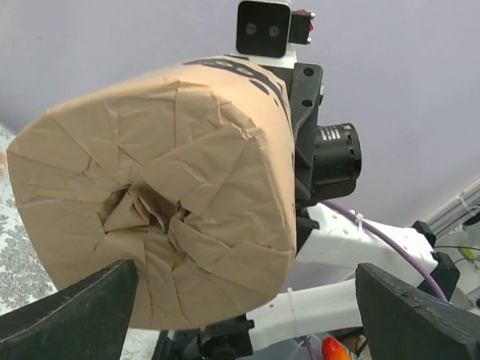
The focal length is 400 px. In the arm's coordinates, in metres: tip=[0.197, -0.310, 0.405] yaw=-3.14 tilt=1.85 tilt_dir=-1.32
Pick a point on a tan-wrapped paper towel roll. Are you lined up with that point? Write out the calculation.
Tan-wrapped paper towel roll: at (162, 170)
Spot straight below the gripper: (244, 270)
Gap right in the image ≈ -0.046 m
Gap up in the image ≈ -0.001 m
Image right, in the arm's axes = (cos(yaw), sin(yaw)) = (cos(-3.14), sin(-3.14)) = (-1.000, -0.002)
Image up, in the arm's axes = (-sin(yaw), cos(yaw)) = (0.002, -1.000)
Move = gap right * image right + gap up * image up = -0.046 * (-1.000, -0.002) + (-0.001) * (0.002, -1.000) = (0.046, 0.001) m
Target = tip + move = (0.197, -0.310) + (0.046, 0.001) = (0.243, -0.309) m
Length of the move = sqrt(0.046^2 + 0.001^2) = 0.046 m
Lined up (within 0.02 m)? 0.046 >= 0.02, so no
